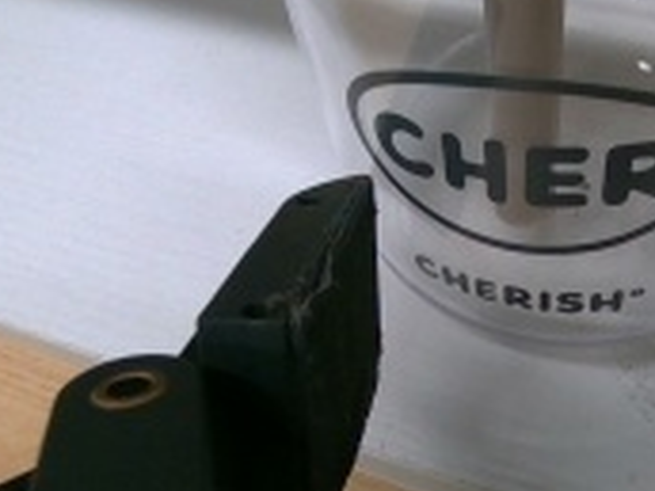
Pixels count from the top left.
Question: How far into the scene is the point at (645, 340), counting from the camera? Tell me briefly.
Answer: 4.7 inches from the camera.

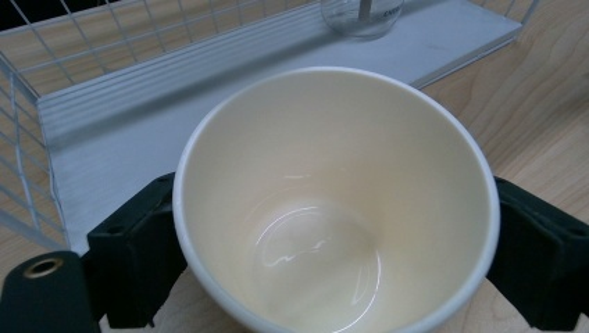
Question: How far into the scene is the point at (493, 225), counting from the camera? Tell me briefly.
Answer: 2.7 inches from the camera.

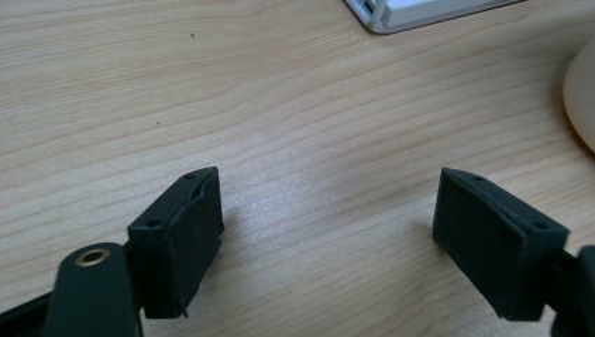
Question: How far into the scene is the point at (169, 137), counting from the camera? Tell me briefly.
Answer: 4.9 inches from the camera.

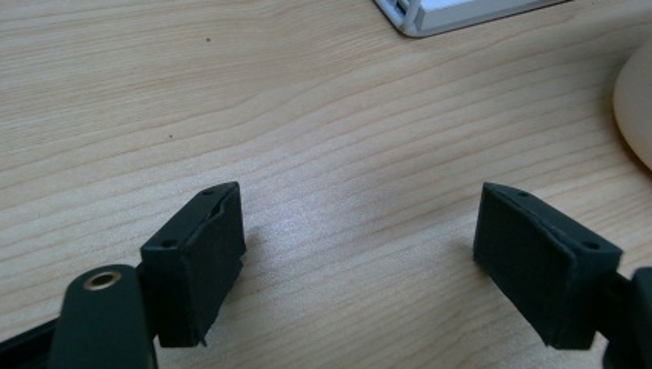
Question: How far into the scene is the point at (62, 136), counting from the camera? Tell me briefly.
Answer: 5.0 inches from the camera.

